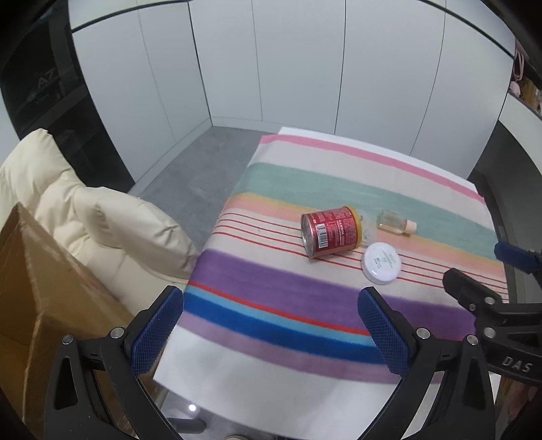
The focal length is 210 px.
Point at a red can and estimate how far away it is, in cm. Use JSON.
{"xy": [330, 233], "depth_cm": 22.8}
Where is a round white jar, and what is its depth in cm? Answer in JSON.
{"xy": [381, 263], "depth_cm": 23.8}
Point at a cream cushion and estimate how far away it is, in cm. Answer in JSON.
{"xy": [102, 217], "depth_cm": 26.5}
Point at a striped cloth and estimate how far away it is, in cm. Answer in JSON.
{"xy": [288, 294], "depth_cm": 23.9}
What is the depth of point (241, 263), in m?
0.267
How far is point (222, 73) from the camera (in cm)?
104.0
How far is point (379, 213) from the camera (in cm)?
29.7
